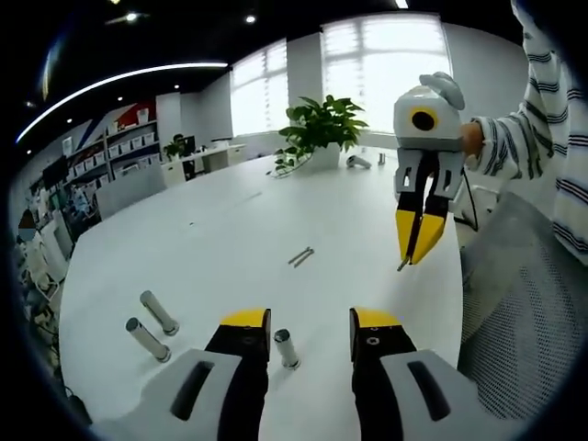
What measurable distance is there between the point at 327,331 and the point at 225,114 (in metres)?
4.644

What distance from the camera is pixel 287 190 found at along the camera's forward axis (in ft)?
2.060

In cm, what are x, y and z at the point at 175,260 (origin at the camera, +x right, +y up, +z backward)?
(-25.4, -7.0, -31.3)

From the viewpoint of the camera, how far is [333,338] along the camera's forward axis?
0.615 feet

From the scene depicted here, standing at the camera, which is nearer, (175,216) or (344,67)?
(175,216)

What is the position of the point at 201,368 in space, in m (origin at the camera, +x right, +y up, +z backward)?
(-0.040, -0.055, -0.051)

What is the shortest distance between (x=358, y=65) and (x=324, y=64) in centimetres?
50.6

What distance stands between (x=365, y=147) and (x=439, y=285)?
1.635 m

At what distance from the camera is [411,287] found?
0.243 metres

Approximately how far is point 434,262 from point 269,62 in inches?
148.73

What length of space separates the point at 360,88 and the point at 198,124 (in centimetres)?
429.7

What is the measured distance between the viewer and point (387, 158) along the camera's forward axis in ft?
3.914

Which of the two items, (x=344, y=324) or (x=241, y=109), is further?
(x=241, y=109)

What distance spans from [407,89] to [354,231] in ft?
7.738

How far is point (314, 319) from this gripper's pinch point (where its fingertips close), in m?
0.111

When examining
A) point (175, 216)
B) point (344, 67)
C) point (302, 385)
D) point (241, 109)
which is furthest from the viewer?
point (241, 109)

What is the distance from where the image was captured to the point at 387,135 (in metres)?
2.049

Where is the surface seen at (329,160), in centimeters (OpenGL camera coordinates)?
(10.5, 29.8, -86.5)

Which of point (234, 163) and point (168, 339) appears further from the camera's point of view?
point (234, 163)

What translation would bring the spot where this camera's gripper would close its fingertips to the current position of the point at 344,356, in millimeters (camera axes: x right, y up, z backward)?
(36, -78, -51)

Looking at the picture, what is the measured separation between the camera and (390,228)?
392 mm

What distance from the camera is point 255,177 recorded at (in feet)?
2.674

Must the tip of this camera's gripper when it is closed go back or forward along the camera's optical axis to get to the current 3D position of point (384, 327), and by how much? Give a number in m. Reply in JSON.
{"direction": "back", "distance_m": 0.036}

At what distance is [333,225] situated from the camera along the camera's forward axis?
41.0 centimetres

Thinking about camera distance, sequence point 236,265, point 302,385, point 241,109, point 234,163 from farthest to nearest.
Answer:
point 241,109
point 234,163
point 236,265
point 302,385

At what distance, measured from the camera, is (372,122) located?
6.946ft

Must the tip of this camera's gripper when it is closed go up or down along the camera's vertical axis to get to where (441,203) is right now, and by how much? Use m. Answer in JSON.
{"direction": "up", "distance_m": 0.078}
